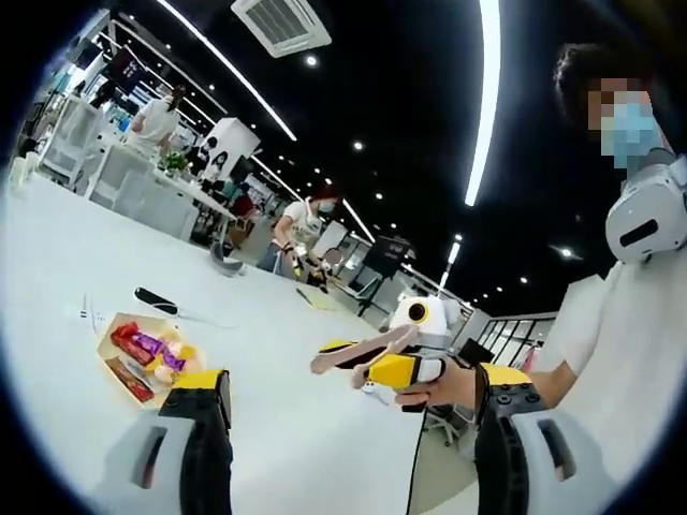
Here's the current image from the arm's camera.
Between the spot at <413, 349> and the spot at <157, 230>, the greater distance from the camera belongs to the spot at <157, 230>.
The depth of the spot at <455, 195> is 3.19 m.
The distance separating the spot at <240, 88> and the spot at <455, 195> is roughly 4.52 m.
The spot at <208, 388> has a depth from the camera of 0.07 m.
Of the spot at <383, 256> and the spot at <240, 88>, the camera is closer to the spot at <383, 256>.
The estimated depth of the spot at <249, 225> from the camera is 4.36 m.
